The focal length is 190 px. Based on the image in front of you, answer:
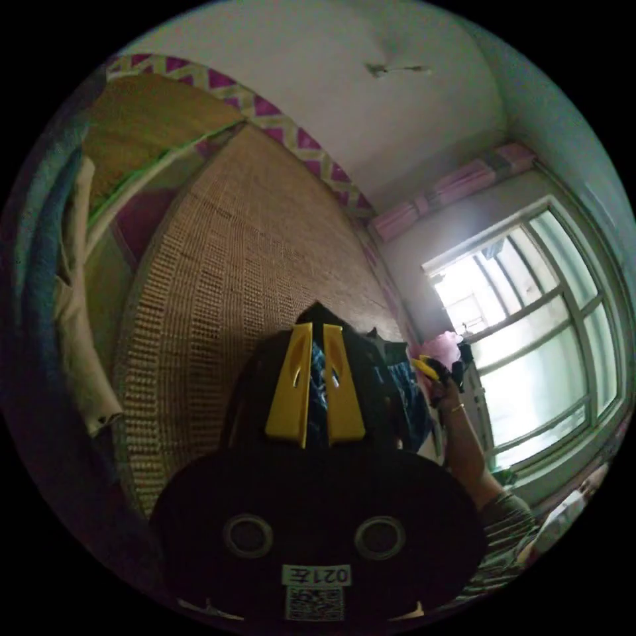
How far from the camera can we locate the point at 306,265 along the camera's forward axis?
52.7 centimetres

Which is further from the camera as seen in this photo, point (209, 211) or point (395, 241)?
point (395, 241)

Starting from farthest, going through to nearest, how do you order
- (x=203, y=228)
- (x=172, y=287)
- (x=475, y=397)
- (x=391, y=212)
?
(x=391, y=212) → (x=475, y=397) → (x=203, y=228) → (x=172, y=287)

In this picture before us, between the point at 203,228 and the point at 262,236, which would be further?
the point at 262,236

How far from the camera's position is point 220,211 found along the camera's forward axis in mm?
326

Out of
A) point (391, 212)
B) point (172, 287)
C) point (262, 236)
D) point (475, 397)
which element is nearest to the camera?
point (172, 287)

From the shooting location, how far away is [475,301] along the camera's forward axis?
5.628 feet

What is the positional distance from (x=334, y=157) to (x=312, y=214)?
1.31m

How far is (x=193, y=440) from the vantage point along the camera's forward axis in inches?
5.91

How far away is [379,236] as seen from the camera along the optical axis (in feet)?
7.03

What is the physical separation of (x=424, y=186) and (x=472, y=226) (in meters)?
0.82

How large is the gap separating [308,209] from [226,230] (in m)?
0.61

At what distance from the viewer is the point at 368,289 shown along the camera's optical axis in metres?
0.94

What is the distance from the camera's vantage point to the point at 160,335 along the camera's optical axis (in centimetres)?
16.8

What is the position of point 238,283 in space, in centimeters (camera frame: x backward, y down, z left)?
(-30.0, -6.9, 14.5)

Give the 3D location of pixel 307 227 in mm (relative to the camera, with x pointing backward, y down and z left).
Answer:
(-671, -370, 58)

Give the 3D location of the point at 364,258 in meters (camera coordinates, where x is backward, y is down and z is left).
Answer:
(-1.262, -0.460, -0.304)

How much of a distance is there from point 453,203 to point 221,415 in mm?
2797

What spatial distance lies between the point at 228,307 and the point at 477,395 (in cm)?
208.3

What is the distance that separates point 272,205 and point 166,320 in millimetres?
523

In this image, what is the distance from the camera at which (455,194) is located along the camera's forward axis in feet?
5.16

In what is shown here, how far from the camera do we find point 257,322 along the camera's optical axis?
0.30 meters
